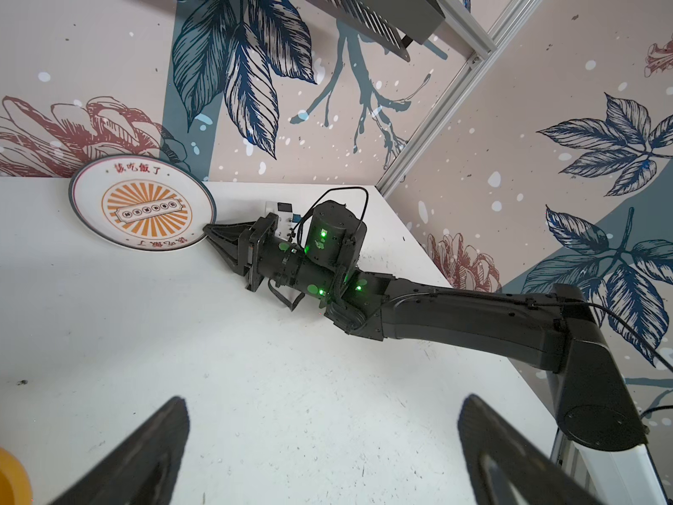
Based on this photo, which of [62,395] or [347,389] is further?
[347,389]

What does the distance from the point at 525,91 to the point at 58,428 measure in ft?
3.024

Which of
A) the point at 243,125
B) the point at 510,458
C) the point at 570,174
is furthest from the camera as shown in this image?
the point at 570,174

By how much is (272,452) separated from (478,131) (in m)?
0.776

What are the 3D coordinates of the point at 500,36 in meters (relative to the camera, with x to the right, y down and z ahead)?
(0.375, -0.462, 0.658)

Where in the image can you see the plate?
(142, 205)

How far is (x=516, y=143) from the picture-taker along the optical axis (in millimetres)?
676

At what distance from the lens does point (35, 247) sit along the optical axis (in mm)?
307

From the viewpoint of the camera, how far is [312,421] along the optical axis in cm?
36.5

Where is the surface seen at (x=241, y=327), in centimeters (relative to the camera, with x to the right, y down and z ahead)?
(-13.1, 9.6, 38.7)

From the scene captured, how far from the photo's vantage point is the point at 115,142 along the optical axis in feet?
1.312

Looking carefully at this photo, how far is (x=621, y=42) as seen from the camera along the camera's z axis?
21.27 inches

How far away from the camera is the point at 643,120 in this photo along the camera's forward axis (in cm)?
53.4

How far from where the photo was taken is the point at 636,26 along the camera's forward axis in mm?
525

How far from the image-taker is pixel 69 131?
35.6 cm

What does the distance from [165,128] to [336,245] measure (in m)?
0.329

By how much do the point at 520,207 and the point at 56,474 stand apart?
85.1cm

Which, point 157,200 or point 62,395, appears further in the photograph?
point 157,200
